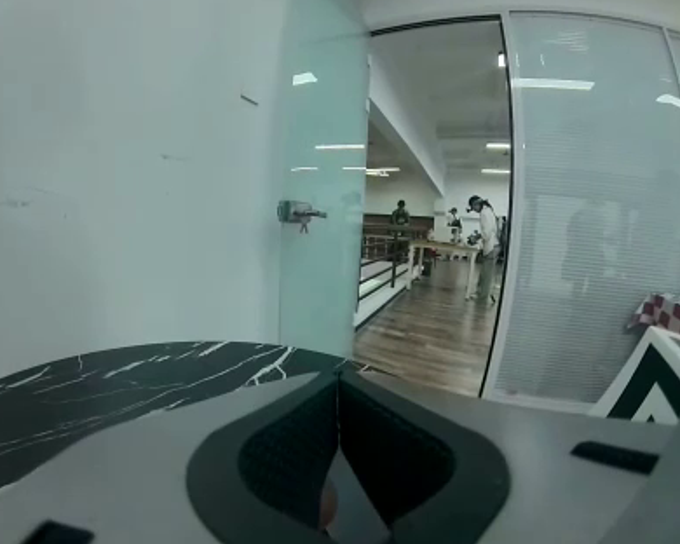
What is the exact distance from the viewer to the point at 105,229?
0.507 meters

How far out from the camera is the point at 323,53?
1073 mm

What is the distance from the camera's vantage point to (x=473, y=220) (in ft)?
11.590

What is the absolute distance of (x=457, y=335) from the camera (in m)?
2.572

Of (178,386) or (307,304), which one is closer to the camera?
(178,386)

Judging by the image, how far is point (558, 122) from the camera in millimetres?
1076

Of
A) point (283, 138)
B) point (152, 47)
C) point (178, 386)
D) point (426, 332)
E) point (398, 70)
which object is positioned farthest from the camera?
point (426, 332)

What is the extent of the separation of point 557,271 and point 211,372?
1659mm

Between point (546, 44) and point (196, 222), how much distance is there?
80.65 inches

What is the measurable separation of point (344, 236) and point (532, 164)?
1151 millimetres

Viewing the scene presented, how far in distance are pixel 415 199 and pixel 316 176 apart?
2.784m

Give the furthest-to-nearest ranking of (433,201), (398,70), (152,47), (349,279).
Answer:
(433,201)
(398,70)
(349,279)
(152,47)

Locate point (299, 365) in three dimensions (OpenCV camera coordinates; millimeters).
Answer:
(-77, 177, 484)

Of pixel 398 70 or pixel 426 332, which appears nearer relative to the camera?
pixel 398 70

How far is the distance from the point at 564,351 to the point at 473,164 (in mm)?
2946

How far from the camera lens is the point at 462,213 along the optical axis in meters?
3.557

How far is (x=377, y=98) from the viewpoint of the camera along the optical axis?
217.9cm

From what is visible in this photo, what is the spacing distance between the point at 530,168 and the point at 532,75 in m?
0.562

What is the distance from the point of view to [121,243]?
548mm

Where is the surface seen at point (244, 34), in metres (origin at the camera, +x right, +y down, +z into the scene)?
(-0.344, -0.851, 0.697)

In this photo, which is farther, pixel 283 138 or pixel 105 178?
pixel 283 138

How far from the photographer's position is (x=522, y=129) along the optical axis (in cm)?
116.5

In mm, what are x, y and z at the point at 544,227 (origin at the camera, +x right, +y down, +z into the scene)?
(1128, -224, 1225)
